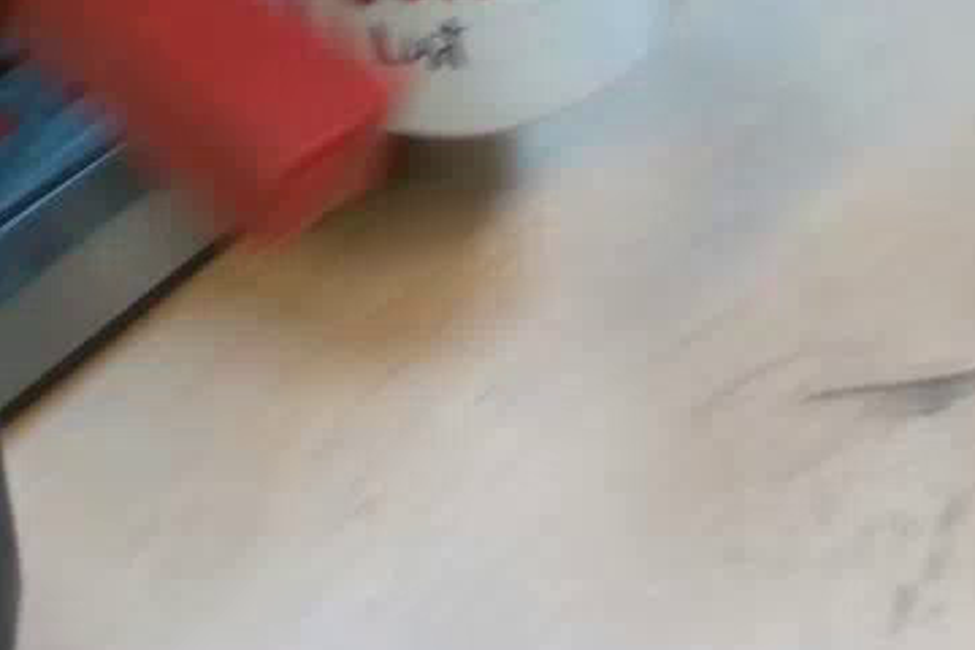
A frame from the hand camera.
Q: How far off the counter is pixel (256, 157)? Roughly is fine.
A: Around 19 cm
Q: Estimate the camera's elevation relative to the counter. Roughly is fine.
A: Around 33 cm
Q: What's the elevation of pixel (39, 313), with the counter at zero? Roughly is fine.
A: Around 4 cm
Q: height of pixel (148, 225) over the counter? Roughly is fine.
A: Around 4 cm
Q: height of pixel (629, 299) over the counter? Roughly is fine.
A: Around 0 cm
